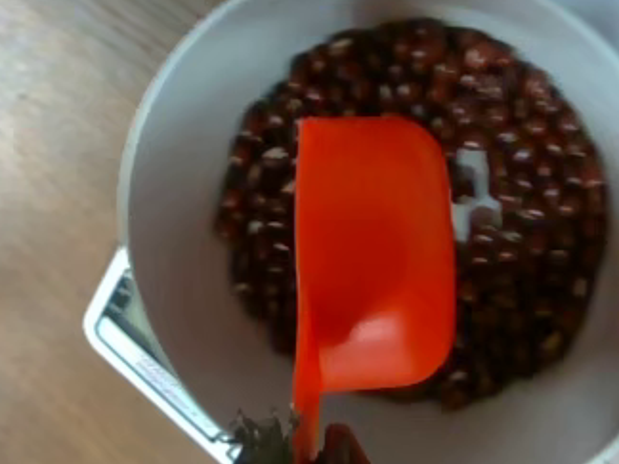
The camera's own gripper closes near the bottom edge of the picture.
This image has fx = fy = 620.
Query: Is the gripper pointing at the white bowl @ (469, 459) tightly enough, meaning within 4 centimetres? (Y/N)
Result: N.
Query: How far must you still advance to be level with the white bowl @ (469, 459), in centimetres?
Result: 3.8
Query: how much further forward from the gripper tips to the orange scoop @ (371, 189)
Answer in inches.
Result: 1.4
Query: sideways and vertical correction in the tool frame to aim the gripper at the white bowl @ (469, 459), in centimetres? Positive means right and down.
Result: [3.7, 4.0]
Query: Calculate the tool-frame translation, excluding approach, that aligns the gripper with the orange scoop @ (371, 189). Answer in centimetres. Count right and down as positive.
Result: [1.1, -2.9]
